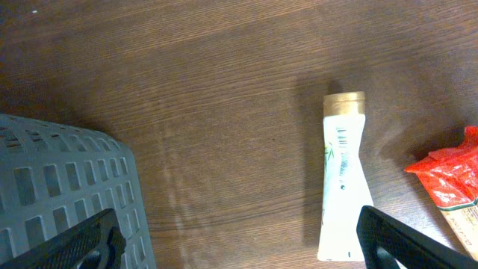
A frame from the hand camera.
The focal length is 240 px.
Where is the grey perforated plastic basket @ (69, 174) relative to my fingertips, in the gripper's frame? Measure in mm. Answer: 152 mm to the left, 53 mm down and 106 mm forward
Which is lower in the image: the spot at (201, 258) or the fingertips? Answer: the spot at (201, 258)
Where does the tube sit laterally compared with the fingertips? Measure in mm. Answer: 132 mm to the right
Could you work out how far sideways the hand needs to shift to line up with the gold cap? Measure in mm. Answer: 124 mm to the right
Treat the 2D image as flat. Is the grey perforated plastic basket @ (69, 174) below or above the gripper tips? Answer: above
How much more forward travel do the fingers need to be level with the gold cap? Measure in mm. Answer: approx. 209 mm
